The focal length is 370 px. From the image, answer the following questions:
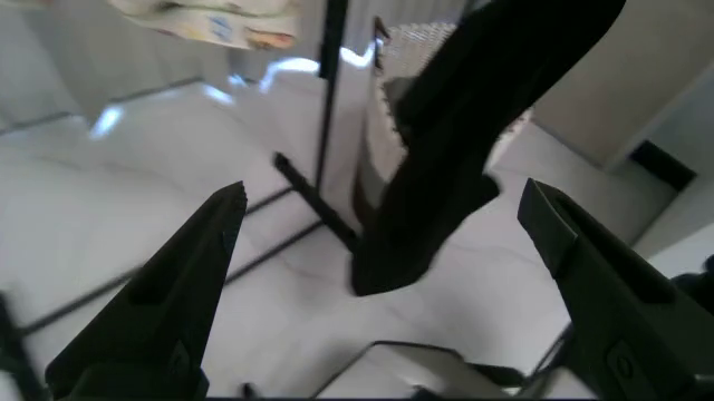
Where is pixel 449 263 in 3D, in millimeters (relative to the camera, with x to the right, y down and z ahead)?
(267, 175, 1029)

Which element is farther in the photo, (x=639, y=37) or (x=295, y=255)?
(x=639, y=37)

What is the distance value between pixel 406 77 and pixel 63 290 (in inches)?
38.43

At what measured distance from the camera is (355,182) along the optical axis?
1.004m

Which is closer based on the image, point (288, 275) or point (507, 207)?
point (288, 275)

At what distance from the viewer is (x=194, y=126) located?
1.133 m

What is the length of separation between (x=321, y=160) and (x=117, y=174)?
1.871ft

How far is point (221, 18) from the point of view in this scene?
378 mm

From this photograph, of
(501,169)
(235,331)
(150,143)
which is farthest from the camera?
(501,169)

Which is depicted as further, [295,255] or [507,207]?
[507,207]

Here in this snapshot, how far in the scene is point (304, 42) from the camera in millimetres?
1410

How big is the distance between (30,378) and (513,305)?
1080mm

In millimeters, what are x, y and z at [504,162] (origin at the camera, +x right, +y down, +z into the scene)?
(552, -146, 1336)

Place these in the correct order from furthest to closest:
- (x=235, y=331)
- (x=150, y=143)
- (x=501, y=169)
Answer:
1. (x=501, y=169)
2. (x=150, y=143)
3. (x=235, y=331)

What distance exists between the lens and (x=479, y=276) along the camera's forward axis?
102.3 centimetres

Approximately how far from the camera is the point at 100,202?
0.925m

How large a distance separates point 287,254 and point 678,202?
1.369 meters

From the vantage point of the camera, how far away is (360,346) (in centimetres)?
84.9

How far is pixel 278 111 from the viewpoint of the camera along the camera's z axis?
124.7 cm

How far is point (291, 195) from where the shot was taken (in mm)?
1056

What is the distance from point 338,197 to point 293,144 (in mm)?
247

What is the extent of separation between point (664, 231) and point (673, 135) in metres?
0.559

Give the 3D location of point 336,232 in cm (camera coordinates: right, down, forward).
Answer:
(-5.1, 8.5, 100.9)
